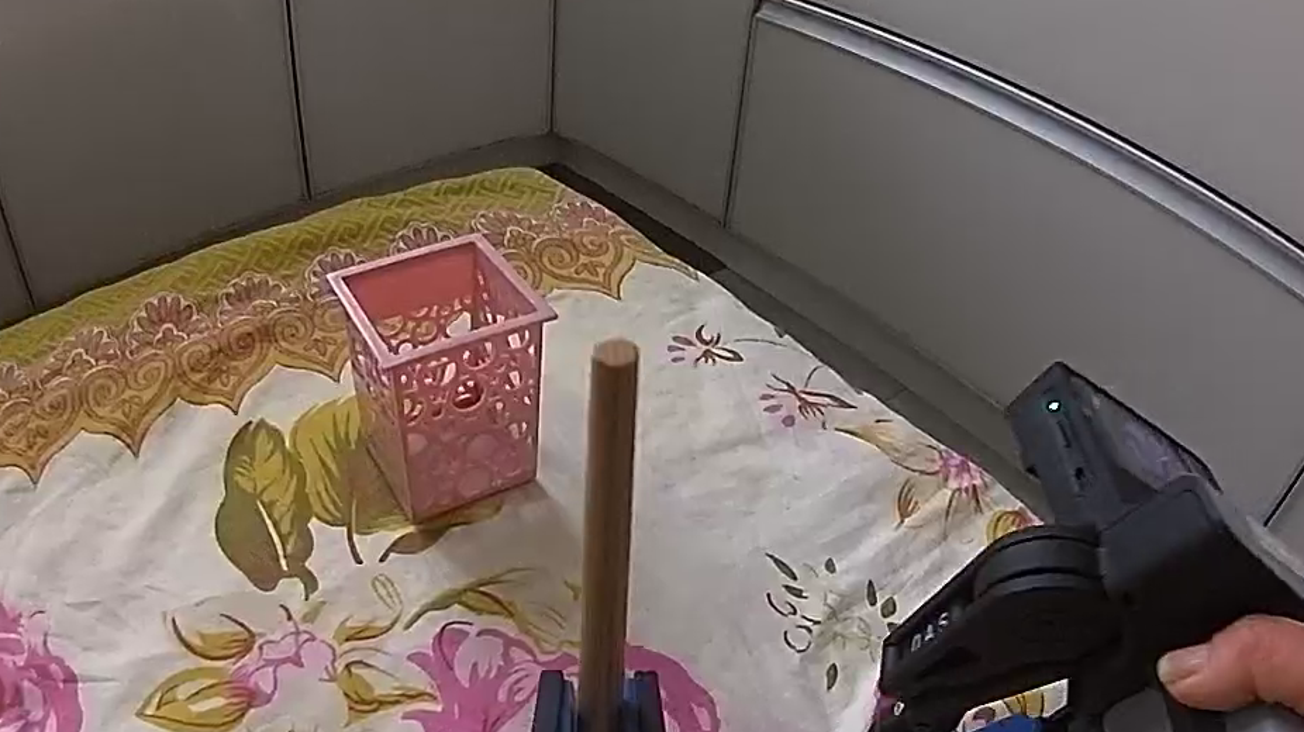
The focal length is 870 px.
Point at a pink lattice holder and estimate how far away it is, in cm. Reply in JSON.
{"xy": [482, 356], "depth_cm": 35.9}
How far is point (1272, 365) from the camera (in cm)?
58.0
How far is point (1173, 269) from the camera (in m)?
0.630
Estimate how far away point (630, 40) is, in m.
1.063
